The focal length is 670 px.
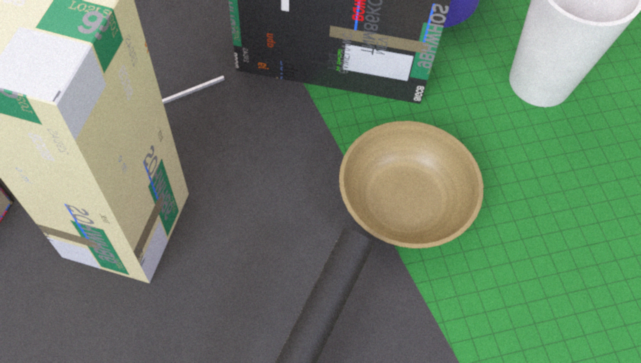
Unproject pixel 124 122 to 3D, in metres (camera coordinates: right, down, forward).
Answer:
(-0.101, -0.031, 0.347)

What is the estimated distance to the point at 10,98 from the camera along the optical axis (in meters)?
0.283

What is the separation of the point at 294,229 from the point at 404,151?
0.103m

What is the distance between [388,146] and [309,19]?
0.110m

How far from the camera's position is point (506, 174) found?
51.5cm

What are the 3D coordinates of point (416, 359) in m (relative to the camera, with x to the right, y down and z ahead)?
(0.063, 0.118, 0.443)

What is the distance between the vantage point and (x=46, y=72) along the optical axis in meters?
0.283

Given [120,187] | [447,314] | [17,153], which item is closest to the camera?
[17,153]

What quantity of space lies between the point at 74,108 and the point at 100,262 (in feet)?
0.611

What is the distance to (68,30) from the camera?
0.965ft

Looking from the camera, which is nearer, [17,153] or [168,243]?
[17,153]

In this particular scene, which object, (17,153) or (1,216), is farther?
(1,216)

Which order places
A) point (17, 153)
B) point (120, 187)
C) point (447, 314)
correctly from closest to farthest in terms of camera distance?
point (17, 153), point (120, 187), point (447, 314)

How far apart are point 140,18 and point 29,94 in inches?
12.44

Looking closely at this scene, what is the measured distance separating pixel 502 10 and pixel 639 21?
122mm

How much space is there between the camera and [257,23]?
495 mm

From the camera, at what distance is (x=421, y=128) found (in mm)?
499

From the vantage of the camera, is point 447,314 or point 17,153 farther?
point 447,314

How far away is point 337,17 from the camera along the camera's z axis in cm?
47.4

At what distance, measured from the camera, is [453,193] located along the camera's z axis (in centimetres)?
49.4

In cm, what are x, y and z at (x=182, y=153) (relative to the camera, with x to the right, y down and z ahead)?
(-10.5, -2.2, 51.2)

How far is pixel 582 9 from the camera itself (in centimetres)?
51.8

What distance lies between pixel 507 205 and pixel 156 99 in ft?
0.886
